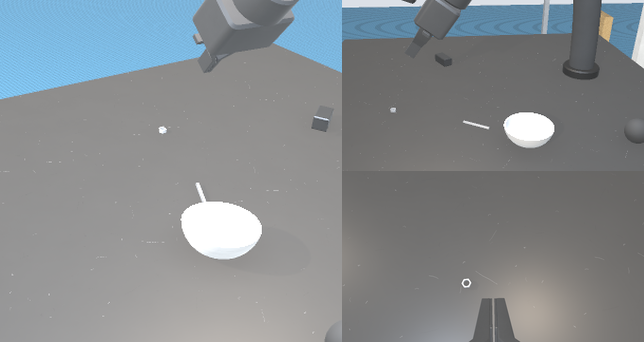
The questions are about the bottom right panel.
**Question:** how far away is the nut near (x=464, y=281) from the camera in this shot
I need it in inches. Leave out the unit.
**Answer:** 8.4

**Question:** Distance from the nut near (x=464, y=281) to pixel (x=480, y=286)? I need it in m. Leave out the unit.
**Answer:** 0.019

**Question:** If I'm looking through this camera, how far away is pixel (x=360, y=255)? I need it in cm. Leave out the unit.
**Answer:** 22.5

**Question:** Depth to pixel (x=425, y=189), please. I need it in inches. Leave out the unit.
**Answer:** 10.1

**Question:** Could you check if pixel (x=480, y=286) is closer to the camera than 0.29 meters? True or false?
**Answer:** True

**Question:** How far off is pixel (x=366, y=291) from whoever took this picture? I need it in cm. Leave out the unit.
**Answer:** 21.1

